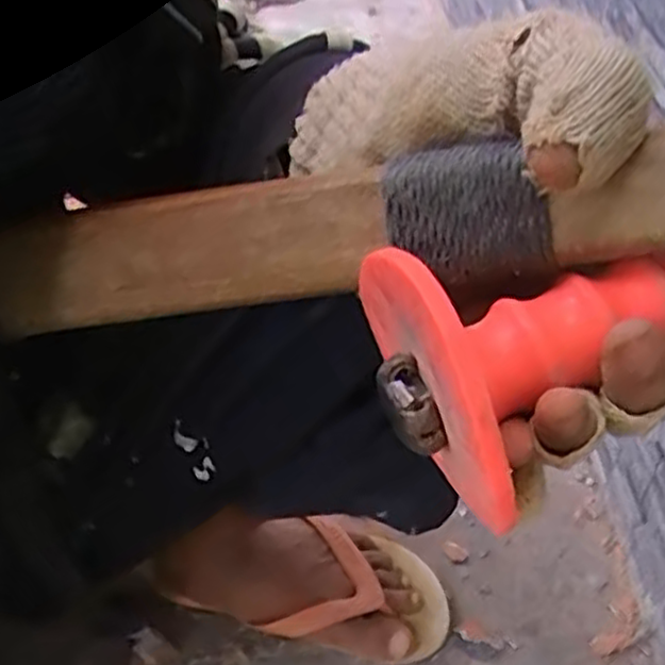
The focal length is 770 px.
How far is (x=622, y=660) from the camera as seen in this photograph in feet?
1.755

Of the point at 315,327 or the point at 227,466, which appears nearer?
the point at 315,327

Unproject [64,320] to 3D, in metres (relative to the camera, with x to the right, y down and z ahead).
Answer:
(-0.089, -0.003, 0.273)

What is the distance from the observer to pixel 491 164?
19.4cm

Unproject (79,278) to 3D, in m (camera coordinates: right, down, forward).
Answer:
(-0.081, -0.017, 0.265)

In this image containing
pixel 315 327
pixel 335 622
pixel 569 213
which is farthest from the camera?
pixel 335 622

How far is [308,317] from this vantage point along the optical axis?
0.298 meters

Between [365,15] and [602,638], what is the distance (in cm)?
103.7

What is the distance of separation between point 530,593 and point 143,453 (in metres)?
0.353

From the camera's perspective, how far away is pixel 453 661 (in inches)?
21.26

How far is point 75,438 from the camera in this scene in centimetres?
40.7

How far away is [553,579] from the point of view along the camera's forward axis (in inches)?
22.89

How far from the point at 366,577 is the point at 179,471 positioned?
235mm

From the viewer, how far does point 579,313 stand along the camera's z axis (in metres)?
0.189

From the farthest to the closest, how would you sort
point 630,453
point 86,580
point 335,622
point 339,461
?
point 630,453, point 335,622, point 86,580, point 339,461

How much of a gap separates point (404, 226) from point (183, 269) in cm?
7.6

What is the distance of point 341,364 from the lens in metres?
0.302

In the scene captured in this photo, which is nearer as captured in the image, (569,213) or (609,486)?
(569,213)

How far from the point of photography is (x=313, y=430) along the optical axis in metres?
0.329

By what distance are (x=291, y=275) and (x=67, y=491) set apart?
0.244m

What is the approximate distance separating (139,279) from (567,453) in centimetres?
14.5

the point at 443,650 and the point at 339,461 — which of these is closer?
the point at 339,461

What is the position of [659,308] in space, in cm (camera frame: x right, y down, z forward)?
(8.2, -0.6, 18.7)
